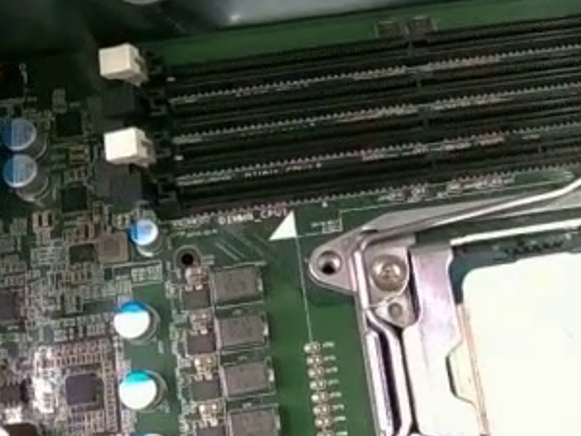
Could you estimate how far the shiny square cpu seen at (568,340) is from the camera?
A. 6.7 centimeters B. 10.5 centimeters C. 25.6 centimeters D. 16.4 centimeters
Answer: D
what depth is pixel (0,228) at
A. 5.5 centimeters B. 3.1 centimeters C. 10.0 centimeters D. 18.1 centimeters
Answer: D
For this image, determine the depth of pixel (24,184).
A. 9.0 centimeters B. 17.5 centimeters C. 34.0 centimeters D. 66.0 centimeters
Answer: B
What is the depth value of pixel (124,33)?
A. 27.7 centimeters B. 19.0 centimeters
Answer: B
